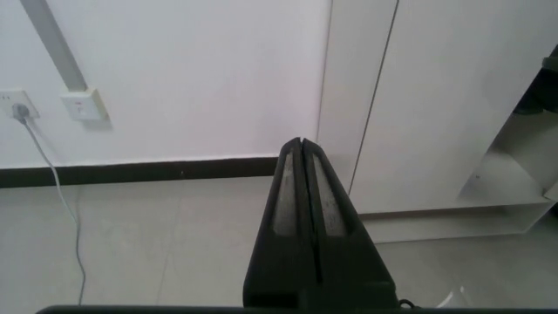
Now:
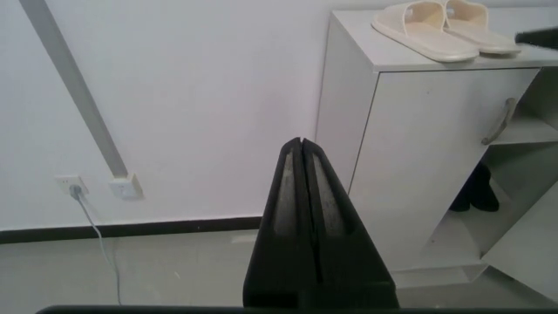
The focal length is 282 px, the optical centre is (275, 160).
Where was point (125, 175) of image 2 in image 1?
[84, 89]
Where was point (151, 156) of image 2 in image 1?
[115, 59]
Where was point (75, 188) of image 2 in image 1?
[20, 108]
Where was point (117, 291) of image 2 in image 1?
[74, 246]
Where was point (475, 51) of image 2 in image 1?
out of view
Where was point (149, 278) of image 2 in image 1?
[117, 231]
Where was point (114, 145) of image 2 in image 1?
[65, 38]
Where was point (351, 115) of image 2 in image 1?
out of view
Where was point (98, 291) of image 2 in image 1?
[50, 246]
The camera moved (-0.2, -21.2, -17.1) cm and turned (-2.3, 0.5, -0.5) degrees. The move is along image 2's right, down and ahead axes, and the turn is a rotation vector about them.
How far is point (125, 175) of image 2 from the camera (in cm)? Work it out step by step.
In image 1: (84, 89)
Lens distortion: small
Without the rotation = (84, 89) rotated by (2.3, -0.5, 0.5) degrees = (79, 75)
Shift in y = 75 - 175 = -100 px
Pixels from centre = 75 - 160 = -85 px
Depth = (focal length * move down - pixels from centre * move ahead) / shift = (282 * (-21.2) - (-85) * (-17.1)) / (-100) = (-5978.4 - 1453.5) / (-100) = -7431.9 / (-100) = 74.3 cm
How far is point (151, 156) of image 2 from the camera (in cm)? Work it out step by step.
In image 1: (115, 59)
Lens distortion: small
Without the rotation = (115, 59) rotated by (2.3, -0.5, 0.5) degrees = (110, 44)
Shift in y = 44 - 156 = -112 px
Pixels from centre = 44 - 160 = -116 px
Depth = (focal length * move down - pixels from centre * move ahead) / shift = (282 * (-21.2) - (-116) * (-17.1)) / (-112) = (-5978.4 - 1983.6) / (-112) = -7962 / (-112) = 71.1 cm
